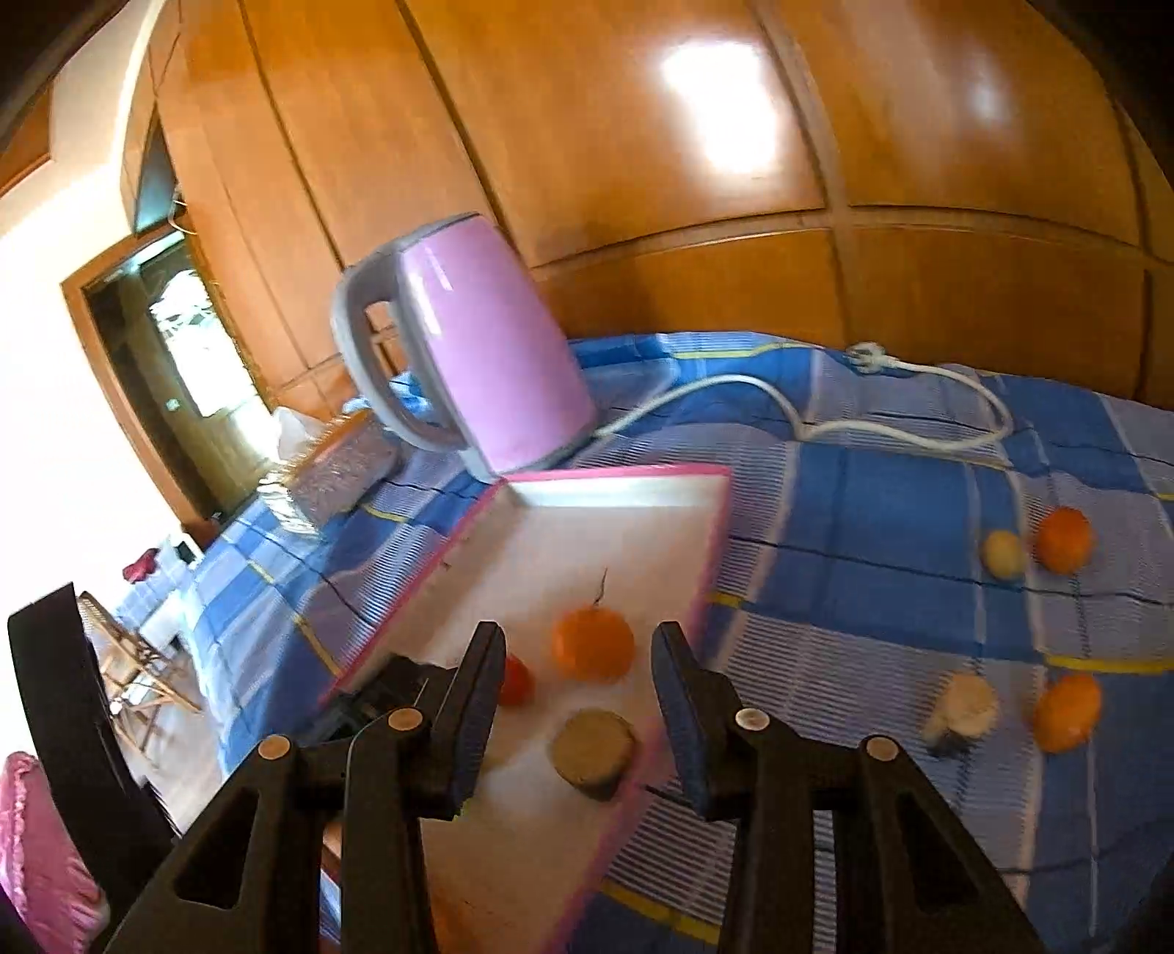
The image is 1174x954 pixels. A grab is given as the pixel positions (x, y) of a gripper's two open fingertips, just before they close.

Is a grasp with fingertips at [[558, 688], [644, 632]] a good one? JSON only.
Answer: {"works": true}

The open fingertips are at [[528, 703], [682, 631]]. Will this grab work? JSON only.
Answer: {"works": false, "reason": "blocked"}

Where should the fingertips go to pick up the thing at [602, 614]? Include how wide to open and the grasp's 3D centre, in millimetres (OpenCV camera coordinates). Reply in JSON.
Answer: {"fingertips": [[555, 674], [648, 641]], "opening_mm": 49, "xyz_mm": [13, 73, 217]}

